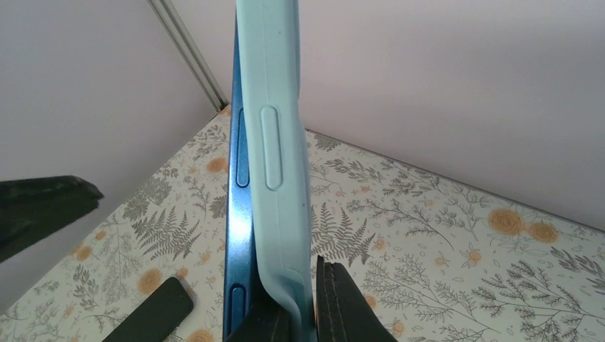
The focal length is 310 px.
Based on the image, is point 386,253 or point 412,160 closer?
point 386,253

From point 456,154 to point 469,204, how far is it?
0.072 metres

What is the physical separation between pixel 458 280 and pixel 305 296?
0.367 m

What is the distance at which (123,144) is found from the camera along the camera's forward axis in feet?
2.088

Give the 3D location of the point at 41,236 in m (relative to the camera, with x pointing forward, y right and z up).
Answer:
(0.099, -0.085, -0.021)

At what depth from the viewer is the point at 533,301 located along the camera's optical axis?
1.101 feet

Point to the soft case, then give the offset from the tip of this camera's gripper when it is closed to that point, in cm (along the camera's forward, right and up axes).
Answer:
(282, 142), offset (-2.9, -0.7, 4.1)

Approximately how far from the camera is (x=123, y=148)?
0.640 metres

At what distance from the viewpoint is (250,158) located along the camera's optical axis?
6.6cm

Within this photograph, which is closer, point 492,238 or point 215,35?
point 492,238

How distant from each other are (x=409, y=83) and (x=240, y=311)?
0.370m

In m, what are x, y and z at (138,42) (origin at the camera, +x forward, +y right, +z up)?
(0.591, -0.321, 0.256)

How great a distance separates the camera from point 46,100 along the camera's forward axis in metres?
0.515

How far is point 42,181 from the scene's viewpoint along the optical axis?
0.083 metres

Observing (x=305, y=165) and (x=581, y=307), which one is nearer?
(x=305, y=165)

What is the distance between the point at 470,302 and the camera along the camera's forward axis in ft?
1.154

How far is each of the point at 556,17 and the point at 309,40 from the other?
0.279m

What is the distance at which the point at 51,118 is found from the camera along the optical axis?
1.734 feet
